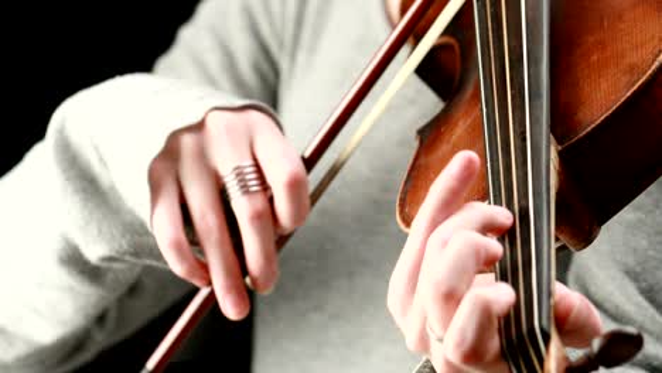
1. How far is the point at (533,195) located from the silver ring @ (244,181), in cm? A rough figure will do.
18 cm
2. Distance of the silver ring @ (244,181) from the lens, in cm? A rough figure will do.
80 cm
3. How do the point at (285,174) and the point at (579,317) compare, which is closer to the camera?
the point at (579,317)
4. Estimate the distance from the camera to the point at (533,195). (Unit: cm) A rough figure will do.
68 cm
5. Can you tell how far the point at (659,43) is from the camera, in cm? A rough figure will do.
74 cm
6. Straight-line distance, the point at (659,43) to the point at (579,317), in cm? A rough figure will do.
17 cm
